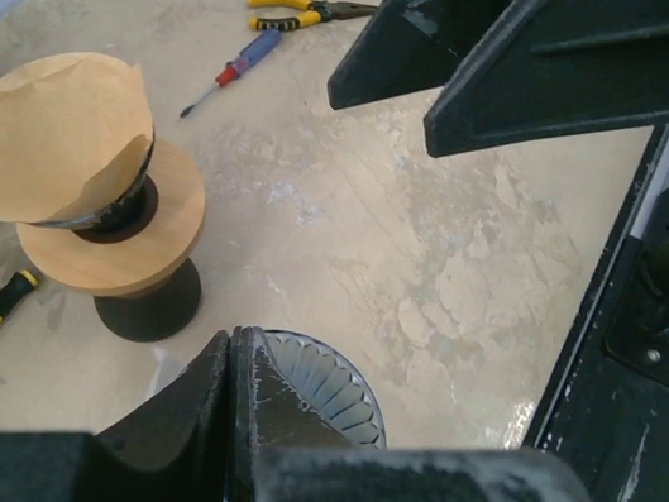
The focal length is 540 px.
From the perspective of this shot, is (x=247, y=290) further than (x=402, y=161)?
No

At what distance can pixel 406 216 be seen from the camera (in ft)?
1.731

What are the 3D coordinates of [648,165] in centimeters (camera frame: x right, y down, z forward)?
(31.7, -8.8, 59.1)

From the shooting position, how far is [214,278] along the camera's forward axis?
0.473m

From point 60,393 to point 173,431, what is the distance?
0.394 metres

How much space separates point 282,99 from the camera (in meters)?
0.582

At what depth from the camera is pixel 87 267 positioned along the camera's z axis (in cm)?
30.9

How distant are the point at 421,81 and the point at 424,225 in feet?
0.958

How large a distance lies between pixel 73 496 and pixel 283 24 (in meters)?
0.650

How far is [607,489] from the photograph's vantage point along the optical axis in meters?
0.425

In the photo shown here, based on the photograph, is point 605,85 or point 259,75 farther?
point 259,75

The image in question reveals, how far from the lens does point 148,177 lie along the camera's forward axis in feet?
1.133

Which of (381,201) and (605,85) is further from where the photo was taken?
(381,201)

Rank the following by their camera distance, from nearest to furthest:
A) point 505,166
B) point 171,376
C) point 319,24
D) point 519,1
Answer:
point 519,1 → point 171,376 → point 505,166 → point 319,24

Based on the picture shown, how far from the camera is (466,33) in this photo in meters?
0.239

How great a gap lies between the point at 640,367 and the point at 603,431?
0.064 metres

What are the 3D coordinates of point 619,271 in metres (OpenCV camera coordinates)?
(0.253, 0.018, 0.518)

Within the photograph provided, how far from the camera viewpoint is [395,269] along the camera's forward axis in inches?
19.62

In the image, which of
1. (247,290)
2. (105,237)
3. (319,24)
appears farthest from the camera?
(319,24)

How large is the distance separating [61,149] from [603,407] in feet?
1.439

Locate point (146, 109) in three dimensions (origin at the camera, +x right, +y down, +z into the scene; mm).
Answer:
(-95, -71, 263)

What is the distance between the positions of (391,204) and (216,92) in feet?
0.738

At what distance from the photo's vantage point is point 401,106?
595 mm
